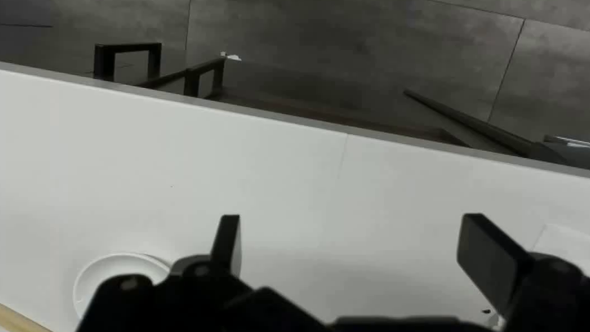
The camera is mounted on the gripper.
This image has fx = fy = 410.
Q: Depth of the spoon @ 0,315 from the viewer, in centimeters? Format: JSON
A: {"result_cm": 43.3}
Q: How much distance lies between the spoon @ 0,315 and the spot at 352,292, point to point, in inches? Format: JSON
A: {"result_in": 15.2}
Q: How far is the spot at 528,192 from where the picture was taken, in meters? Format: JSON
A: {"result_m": 0.391}
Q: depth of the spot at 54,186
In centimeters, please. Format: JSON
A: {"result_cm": 38.8}
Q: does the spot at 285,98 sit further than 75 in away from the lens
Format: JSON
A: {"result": false}
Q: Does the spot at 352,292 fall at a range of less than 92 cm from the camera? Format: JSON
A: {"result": true}
